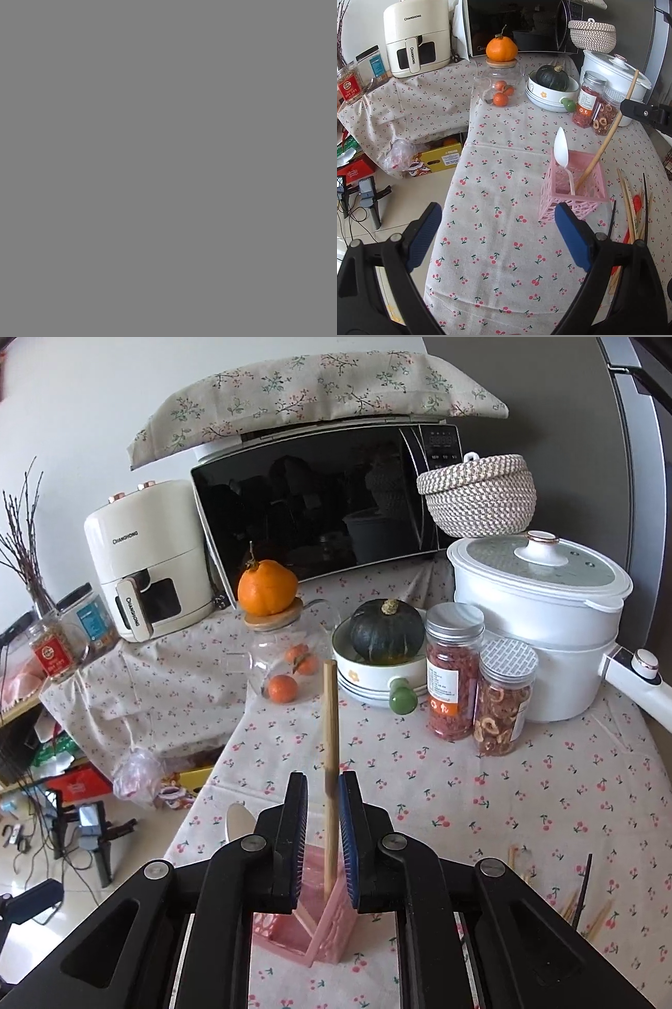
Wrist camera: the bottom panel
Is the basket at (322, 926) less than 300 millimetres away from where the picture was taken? Yes
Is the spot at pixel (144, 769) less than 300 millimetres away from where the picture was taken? No
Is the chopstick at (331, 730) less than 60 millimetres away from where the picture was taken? No
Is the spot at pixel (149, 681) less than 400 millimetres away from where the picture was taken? No
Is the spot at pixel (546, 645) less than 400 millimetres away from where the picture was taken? Yes
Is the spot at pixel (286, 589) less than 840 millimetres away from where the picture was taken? Yes
